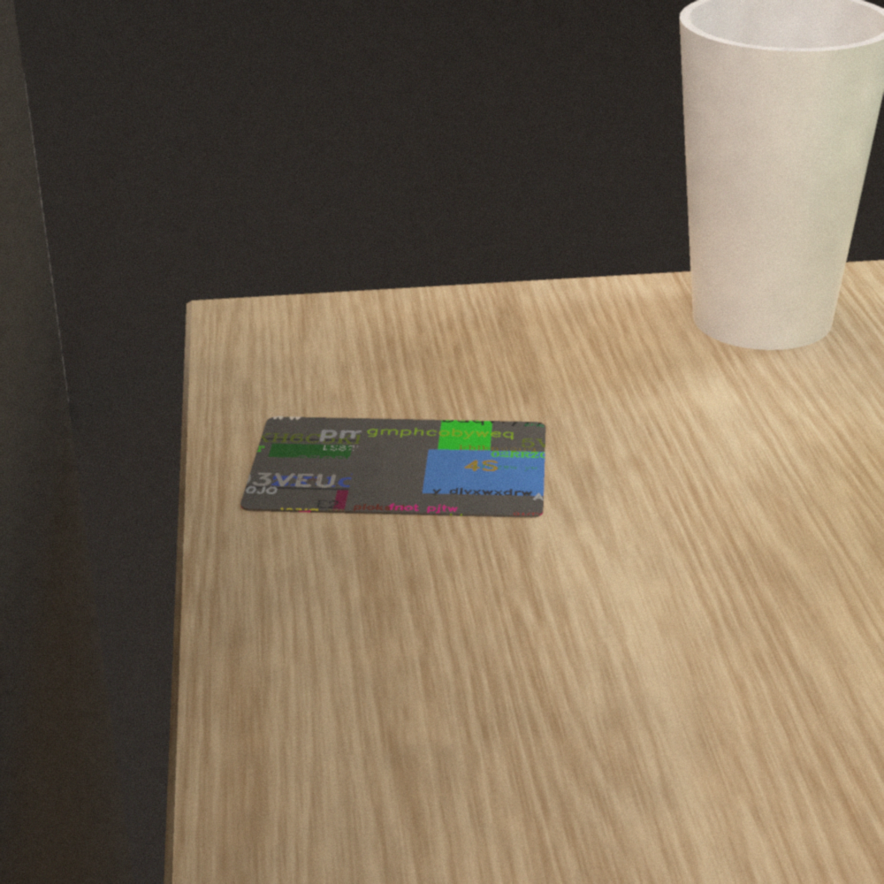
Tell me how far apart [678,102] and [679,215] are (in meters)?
0.52

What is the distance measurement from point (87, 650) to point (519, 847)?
1.042 feet

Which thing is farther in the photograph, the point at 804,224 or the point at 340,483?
the point at 804,224

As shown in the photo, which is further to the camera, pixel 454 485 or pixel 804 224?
pixel 804 224

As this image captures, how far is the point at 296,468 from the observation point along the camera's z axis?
1.680 feet

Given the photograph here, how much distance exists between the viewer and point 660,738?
0.41 m

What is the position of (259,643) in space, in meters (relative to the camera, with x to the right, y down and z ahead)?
(-0.046, 0.051, 0.439)

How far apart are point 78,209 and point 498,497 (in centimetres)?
225.9

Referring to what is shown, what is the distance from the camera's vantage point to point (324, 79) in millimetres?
3185

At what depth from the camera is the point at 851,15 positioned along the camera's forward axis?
1.848ft

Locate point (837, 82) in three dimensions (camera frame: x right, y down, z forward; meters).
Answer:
(0.119, -0.108, 0.524)

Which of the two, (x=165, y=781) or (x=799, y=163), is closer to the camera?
(x=799, y=163)

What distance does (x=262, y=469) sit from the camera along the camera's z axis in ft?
1.68

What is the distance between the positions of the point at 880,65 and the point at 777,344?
0.10 metres

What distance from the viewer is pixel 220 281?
241.6 centimetres

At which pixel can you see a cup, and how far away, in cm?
(775,159), 53.7 cm

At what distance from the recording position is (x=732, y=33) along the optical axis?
57.5 cm

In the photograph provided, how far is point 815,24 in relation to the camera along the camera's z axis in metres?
0.57
